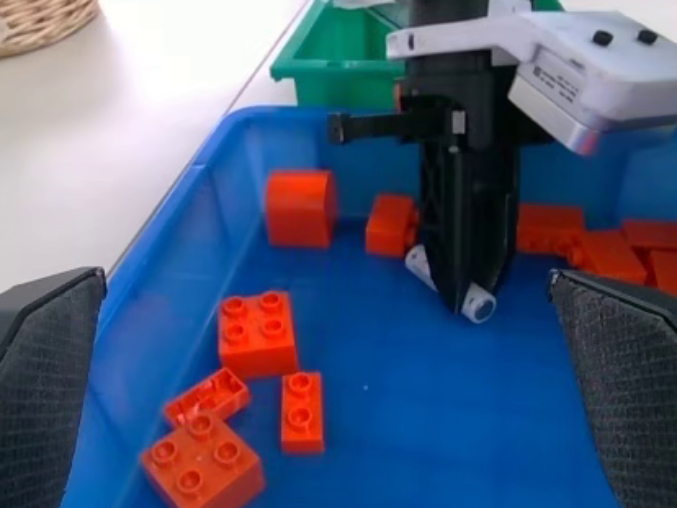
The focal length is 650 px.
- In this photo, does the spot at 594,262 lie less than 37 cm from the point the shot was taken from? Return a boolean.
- true
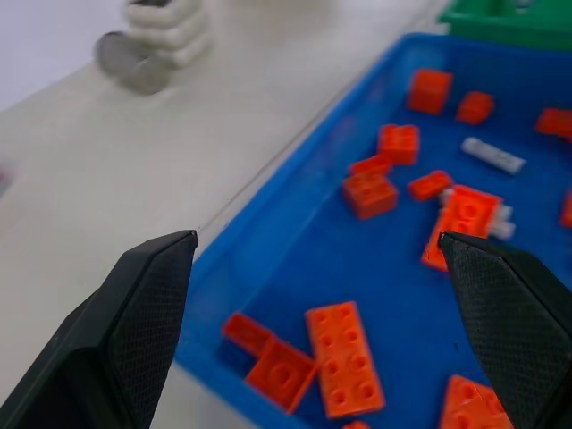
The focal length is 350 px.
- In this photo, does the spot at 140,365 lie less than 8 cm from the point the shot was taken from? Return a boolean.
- true
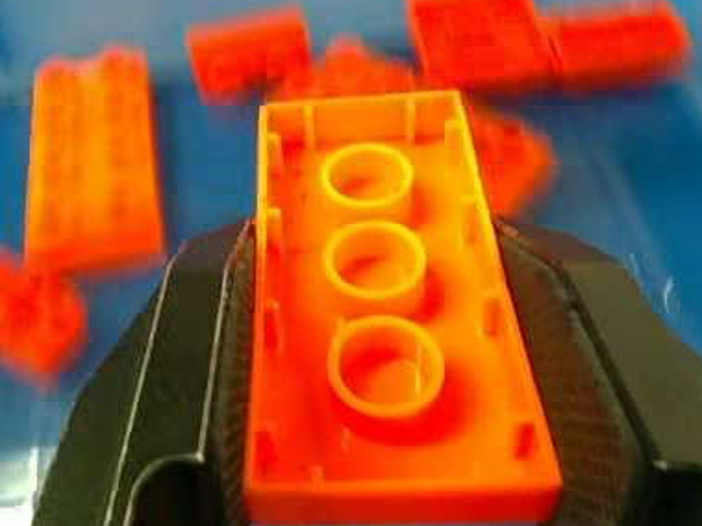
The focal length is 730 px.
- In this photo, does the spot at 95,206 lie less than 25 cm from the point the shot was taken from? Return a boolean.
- true
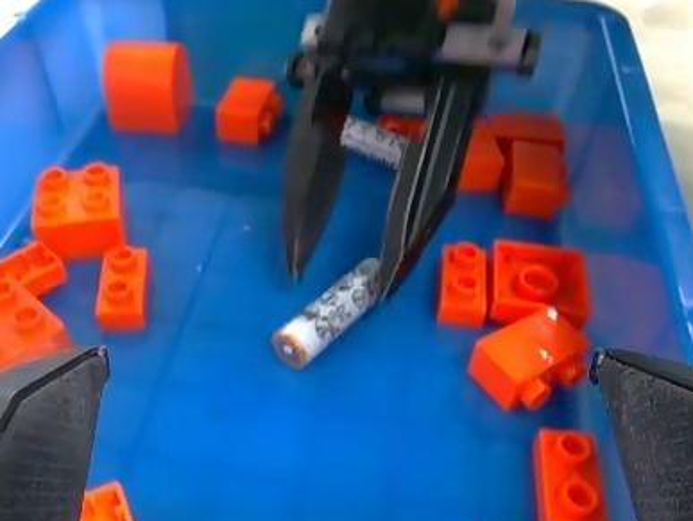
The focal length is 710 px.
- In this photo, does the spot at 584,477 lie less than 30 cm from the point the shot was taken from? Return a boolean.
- true
